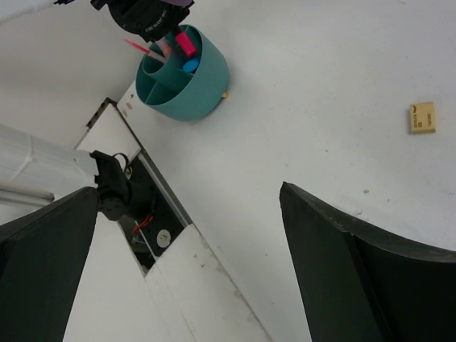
1. If you measured the small beige eraser with a tape, what would you get along its longest side?
3.4 cm
2. Please report the distance between the lens and the teal cup at (183, 96).
48.0 cm
3. Find the real distance, not the image one, between the teal cup at (183, 96) and the small beige eraser at (422, 120).
30.5 cm
